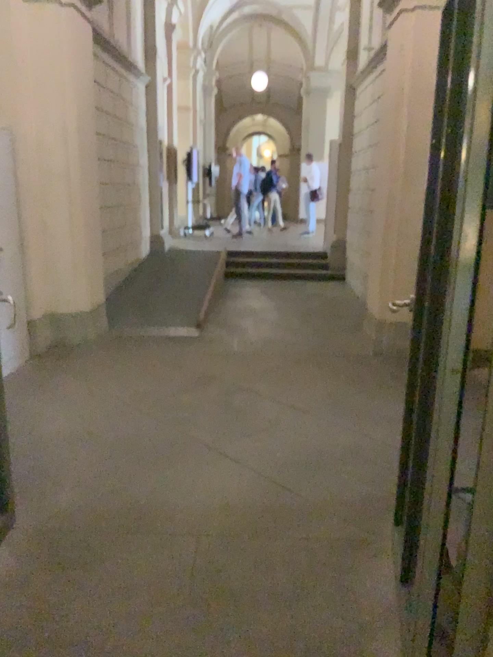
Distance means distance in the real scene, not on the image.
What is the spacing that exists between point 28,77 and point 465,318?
4246mm

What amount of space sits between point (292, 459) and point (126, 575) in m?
1.21

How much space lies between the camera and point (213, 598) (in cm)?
203

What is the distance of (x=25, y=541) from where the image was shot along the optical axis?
7.64 feet

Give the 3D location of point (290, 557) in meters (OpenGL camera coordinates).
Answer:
(0.18, -0.96, -2.26)

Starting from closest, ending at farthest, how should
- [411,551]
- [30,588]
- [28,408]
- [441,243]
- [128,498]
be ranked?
[441,243] → [411,551] → [30,588] → [128,498] → [28,408]

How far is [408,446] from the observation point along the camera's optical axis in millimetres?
2043

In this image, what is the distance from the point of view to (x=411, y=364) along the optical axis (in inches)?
88.1

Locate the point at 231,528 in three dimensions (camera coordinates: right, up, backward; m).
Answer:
(-0.06, -0.92, -2.44)

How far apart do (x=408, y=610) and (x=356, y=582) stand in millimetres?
494

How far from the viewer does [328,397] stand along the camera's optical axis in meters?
3.99

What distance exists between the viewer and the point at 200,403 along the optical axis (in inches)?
152

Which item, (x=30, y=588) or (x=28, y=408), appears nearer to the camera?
(x=30, y=588)

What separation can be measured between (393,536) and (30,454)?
6.41ft

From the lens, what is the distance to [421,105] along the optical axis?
4.61 meters

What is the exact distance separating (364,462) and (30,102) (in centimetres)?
374

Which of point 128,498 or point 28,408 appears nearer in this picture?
point 128,498

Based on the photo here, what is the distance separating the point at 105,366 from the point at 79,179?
5.72 feet

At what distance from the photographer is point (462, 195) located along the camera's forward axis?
133 cm

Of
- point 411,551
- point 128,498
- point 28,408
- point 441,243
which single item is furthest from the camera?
point 28,408

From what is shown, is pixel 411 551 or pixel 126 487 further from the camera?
pixel 126 487

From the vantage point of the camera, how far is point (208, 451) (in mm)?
3154

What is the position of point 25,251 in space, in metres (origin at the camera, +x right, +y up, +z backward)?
(-1.81, 0.57, -4.55)
